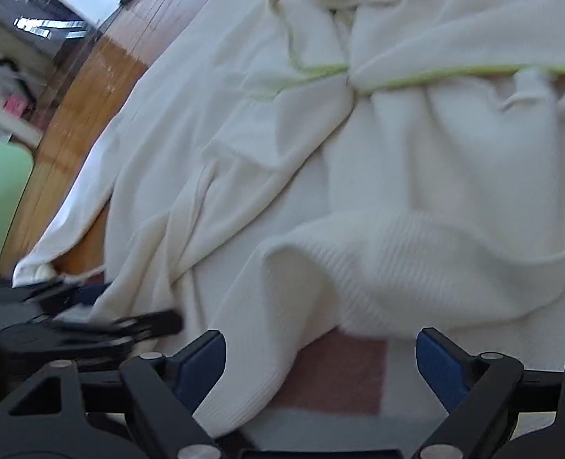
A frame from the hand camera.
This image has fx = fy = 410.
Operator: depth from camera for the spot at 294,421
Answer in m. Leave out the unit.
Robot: 0.211
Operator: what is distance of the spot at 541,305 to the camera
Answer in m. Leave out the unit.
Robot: 0.153
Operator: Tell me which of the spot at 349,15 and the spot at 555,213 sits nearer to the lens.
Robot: spot at 555,213
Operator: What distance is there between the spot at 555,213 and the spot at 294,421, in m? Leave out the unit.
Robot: 0.173
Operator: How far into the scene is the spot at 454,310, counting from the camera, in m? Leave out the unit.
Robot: 0.165
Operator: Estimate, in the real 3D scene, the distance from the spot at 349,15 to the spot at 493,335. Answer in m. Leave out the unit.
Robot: 0.289
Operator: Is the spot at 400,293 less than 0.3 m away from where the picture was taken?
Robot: yes
